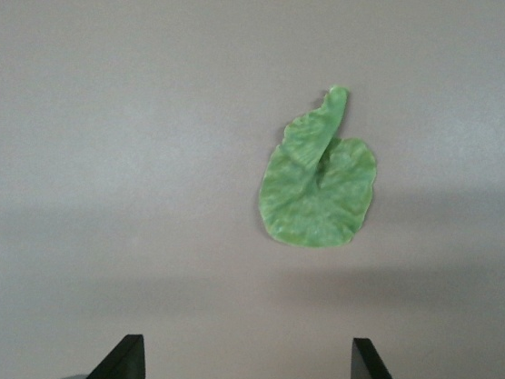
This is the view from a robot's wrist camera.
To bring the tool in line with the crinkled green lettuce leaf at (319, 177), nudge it right.
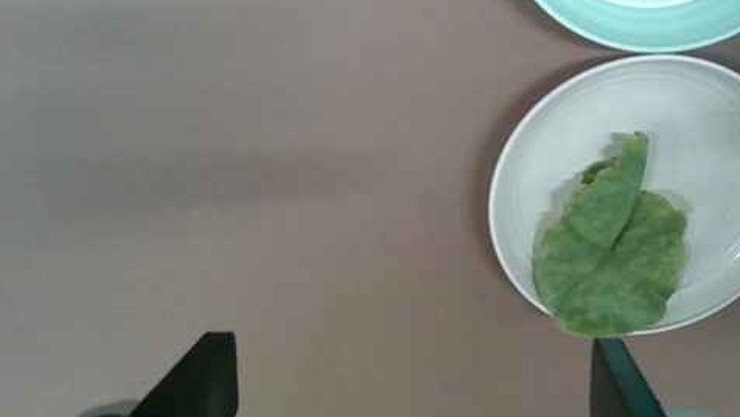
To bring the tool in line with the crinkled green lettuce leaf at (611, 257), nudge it right.
